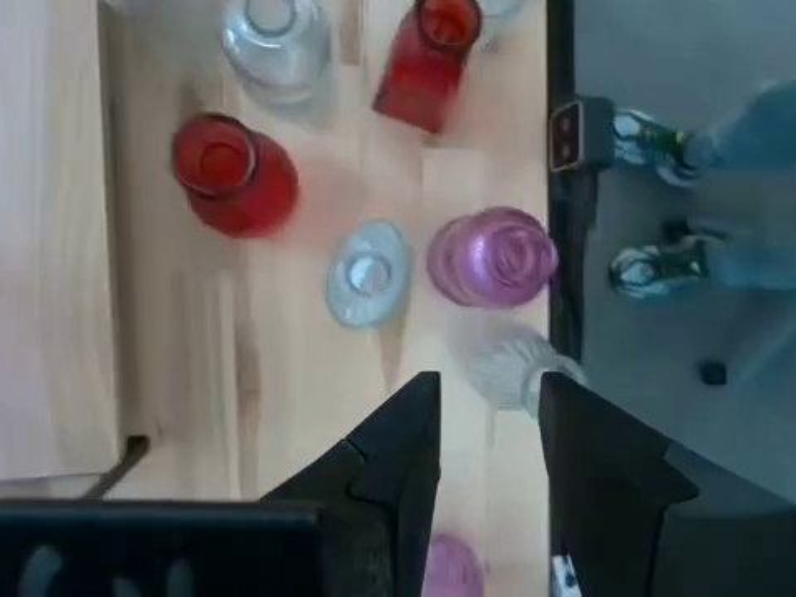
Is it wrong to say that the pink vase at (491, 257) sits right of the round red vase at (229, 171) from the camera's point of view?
no

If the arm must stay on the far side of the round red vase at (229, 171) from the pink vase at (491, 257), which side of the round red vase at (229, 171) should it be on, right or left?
left

